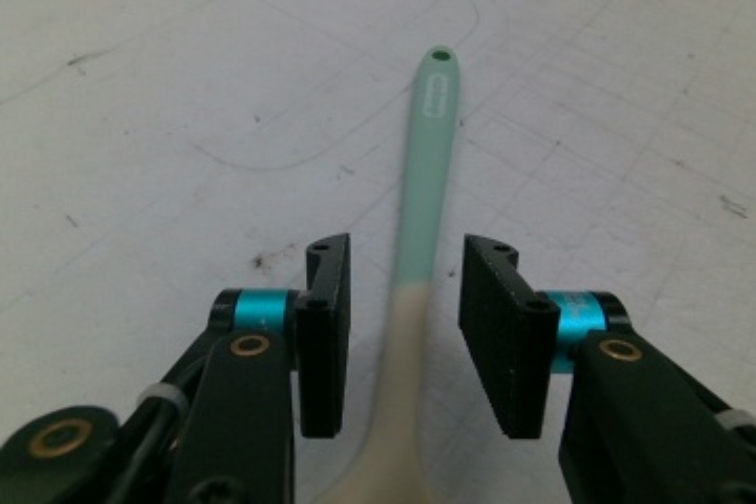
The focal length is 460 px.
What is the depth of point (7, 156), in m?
0.143
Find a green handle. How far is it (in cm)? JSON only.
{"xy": [435, 91], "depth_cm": 15.9}
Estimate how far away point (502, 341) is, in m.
0.076
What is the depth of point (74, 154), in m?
0.144
